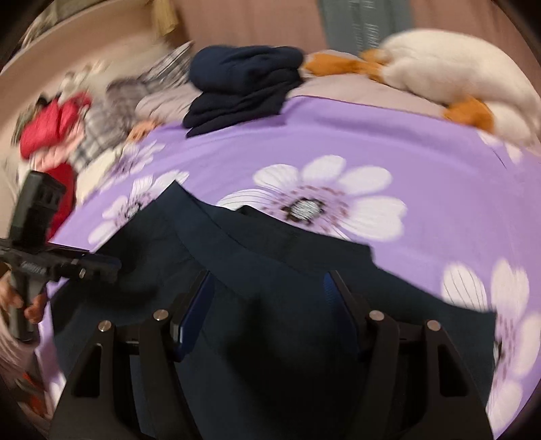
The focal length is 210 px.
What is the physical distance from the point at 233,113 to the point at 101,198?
0.438m

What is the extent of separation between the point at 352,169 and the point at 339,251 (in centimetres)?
14.9

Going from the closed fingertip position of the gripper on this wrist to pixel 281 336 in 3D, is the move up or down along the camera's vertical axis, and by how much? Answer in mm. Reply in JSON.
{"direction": "down", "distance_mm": 49}

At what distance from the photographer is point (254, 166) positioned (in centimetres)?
34.5

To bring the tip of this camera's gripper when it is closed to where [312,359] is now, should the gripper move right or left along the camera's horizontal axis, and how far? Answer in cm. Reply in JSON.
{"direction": "right", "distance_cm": 2.7}

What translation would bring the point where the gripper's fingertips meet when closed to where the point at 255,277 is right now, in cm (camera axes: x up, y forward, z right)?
(-1.6, 5.7, -1.6)

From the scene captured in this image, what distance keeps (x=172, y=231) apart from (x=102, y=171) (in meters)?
0.501

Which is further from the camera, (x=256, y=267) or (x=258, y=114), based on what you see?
(x=258, y=114)

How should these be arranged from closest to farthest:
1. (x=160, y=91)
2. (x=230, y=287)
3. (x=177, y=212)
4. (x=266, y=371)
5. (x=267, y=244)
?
(x=266, y=371) → (x=230, y=287) → (x=267, y=244) → (x=177, y=212) → (x=160, y=91)

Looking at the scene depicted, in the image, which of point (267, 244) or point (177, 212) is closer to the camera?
point (267, 244)

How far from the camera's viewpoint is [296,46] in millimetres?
843

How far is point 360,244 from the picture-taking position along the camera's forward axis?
20.4 centimetres

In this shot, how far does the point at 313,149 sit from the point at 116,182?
54.4 cm

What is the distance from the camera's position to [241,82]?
1.188 feet

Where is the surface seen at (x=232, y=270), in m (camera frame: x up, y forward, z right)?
(-0.049, 0.196, -0.038)

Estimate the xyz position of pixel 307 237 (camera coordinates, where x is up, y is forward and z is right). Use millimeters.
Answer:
(-18, 222, 39)

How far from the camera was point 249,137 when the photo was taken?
1.371 ft

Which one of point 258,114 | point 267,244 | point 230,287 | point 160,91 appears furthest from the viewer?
point 160,91

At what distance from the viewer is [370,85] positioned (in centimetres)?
35.5

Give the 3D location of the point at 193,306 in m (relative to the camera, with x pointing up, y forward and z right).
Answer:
(-0.036, 0.078, -0.033)

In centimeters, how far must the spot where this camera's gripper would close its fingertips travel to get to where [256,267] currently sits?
6.9

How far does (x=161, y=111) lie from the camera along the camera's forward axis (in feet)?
2.146

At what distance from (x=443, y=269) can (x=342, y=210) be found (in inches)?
5.66

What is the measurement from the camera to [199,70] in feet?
1.370

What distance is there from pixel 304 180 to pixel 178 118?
54.6 centimetres

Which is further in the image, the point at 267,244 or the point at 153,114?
the point at 153,114

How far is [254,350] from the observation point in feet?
0.439
